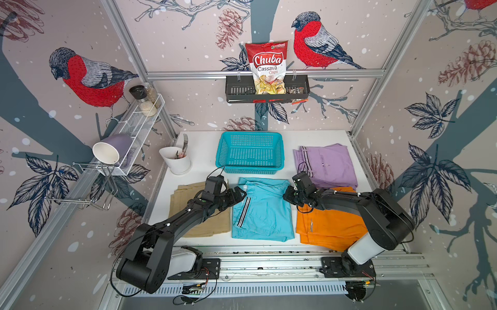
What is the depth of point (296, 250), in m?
0.815
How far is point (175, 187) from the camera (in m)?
0.984
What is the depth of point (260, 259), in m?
0.784
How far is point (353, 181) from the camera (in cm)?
98.6
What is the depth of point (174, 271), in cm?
54.0
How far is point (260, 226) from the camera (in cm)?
83.7
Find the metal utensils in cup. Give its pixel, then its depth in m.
(182, 154), 1.020 m
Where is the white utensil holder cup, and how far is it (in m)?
(168, 154), 1.017 m
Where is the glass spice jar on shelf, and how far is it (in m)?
(154, 98), 0.879 m
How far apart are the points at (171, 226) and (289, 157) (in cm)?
76.5
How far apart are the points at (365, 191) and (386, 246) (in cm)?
56.5
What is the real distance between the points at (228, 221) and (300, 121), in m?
0.760
